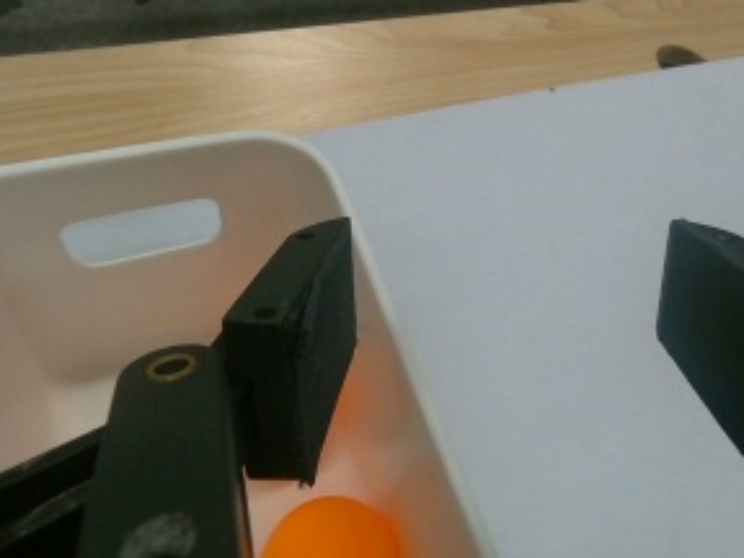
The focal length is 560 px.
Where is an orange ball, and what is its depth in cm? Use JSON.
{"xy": [331, 530], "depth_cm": 16.3}
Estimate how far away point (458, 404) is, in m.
0.228
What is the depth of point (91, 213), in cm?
14.7
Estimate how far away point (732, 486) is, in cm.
23.4
